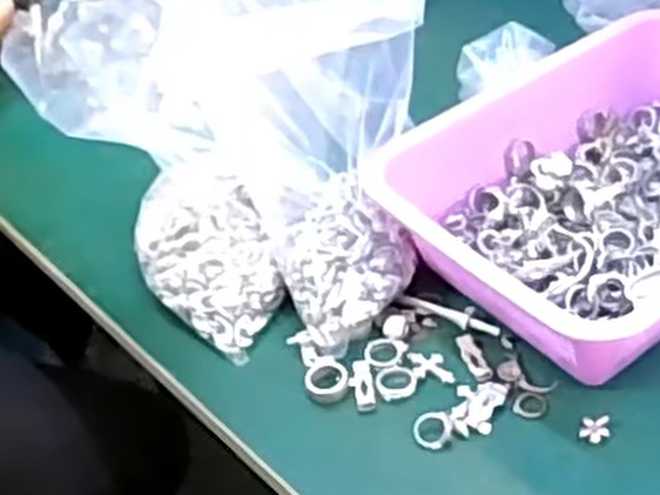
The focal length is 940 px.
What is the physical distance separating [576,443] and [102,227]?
0.382 m

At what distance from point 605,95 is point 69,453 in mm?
525

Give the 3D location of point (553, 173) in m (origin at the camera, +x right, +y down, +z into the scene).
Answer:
(0.153, -0.050, 0.635)

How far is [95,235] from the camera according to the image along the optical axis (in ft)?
2.339

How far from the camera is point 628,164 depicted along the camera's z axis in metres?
0.659

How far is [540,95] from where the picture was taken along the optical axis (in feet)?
2.174

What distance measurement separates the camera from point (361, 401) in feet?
1.835

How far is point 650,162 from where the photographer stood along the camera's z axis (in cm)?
65.7

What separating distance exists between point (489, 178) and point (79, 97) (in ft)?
0.860

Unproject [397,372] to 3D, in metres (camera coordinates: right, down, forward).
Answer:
(0.041, 0.076, 0.567)

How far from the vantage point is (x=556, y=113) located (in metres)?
0.672

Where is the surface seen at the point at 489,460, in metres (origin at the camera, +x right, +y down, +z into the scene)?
(0.090, 0.121, 0.516)

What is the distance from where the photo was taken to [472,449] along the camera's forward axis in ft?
1.711

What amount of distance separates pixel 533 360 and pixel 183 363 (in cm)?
22.0

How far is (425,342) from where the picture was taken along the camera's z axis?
58.4 cm

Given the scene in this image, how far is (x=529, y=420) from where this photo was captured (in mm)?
527
